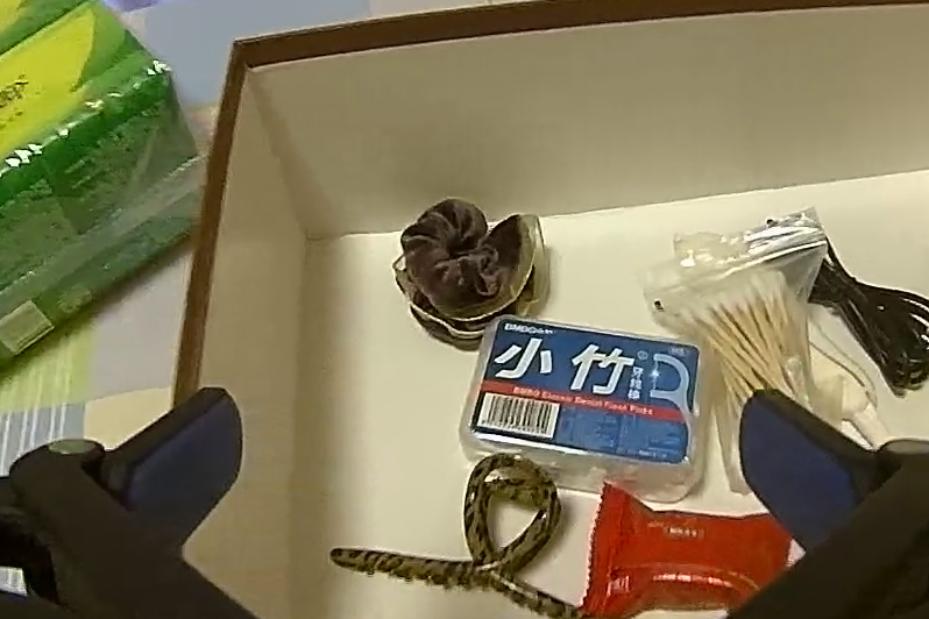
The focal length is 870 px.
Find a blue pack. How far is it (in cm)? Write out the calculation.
Position in the image: (600, 405)
Edge pixels: (470, 392), (698, 424)
Apparent size = sqrt((698 - 470)**2 + (424 - 392)**2) = 230 px
Actual size ~ 8.1 cm
Distance = focal length * actual size / apparent size = 870 * 8.1 / 230 = 30.6 cm
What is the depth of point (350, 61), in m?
0.315
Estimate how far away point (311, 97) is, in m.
0.326
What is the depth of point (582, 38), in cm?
31.5
